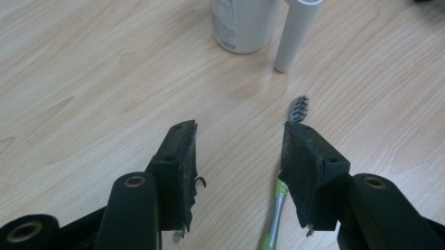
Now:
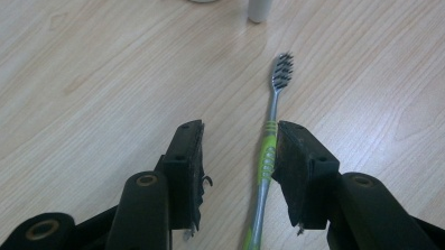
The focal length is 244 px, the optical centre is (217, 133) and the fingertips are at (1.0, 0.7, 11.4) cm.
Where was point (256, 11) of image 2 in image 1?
[281, 63]
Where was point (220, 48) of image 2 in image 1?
[250, 88]
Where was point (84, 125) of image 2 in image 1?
[136, 136]
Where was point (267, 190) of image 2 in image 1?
[283, 202]
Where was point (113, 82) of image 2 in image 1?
[164, 106]
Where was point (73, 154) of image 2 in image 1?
[124, 159]
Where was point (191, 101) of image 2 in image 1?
[224, 126]
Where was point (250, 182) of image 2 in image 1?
[269, 195]
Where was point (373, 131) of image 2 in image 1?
[373, 164]
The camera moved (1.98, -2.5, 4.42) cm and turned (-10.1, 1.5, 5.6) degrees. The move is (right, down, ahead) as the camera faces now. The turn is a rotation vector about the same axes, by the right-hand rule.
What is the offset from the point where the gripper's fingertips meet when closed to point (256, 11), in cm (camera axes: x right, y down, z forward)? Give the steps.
Match in image 1: (281, 63)
Lens distortion: small
Corrected for the turn = (281, 63) rotated by (10.1, -1.5, -5.6) degrees = (269, 8)
Shift in x = 269 - 256 = 13 px
Pixels from centre = 269 - 217 = 52 px
Depth = (focal length × move right - pixels from centre × move ahead) / shift = (244 × 1.98 - 52 × 4.42) / 13 = (483.12 - 229.84) / 13 = 253.28 / 13 = 19.5 cm
Right of the camera = (x - centre x) × depth / focal length = (256 - 217) × 19.5 / 244 = 3.1 cm
Down from the camera = (y - centre y) × depth / focal length = (11 - 133) × 19.5 / 244 = -9.8 cm
Offset = (right, down, depth) - fingertips = (3.1, -9.8, 19.5) - (1.0, 0.7, 11.4) = (2.1, -10.5, 8.1) cm
Between the fingers? no
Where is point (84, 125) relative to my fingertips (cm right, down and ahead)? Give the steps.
Match in image 1: (136, 136)
Lens distortion: small
Corrected for the turn = (136, 136) rotated by (10.1, -1.5, -5.6) degrees = (126, 101)
Shift in x = 126 - 84 = 42 px
Pixels from centre = 126 - 217 = -91 px
Depth = (focal length × move right - pixels from centre × move ahead) / shift = (244 × 1.98 - (-91) × 4.42) / 42 = (483.12 - (-402.22)) / 42 = 885.34 / 42 = 21.1 cm
Right of the camera = (x - centre x) × depth / focal length = (84 - 217) × 21.1 / 244 = -11.5 cm
Down from the camera = (y - centre y) × depth / focal length = (125 - 133) × 21.1 / 244 = -0.7 cm
Offset = (right, down, depth) - fingertips = (-11.5, -0.7, 21.1) - (1.0, 0.7, 11.4) = (-12.5, -1.4, 9.7) cm
Between the fingers? no
